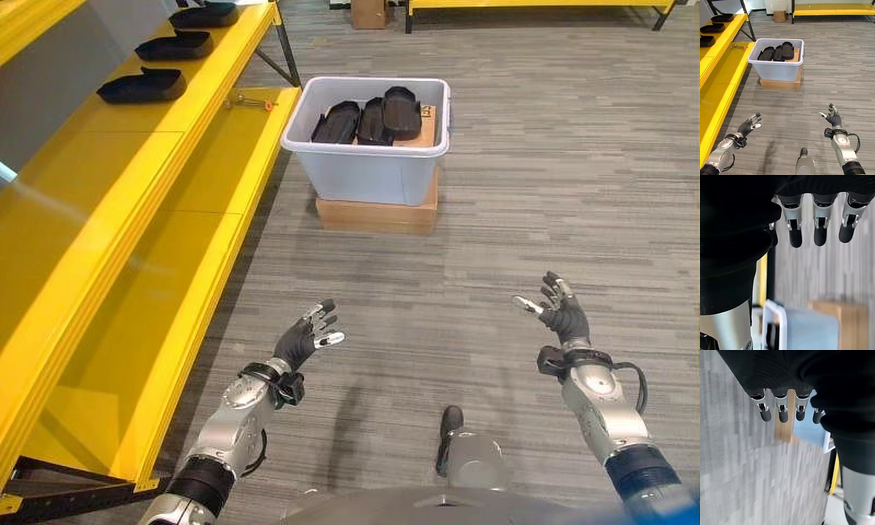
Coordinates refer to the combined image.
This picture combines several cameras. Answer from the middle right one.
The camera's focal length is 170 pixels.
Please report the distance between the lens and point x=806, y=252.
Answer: About 1.195 metres
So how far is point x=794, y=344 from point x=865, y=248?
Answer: About 0.497 metres
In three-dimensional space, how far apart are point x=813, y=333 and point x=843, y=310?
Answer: About 0.153 metres
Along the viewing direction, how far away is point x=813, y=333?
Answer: About 0.610 metres
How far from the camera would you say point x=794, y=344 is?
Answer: About 0.585 metres
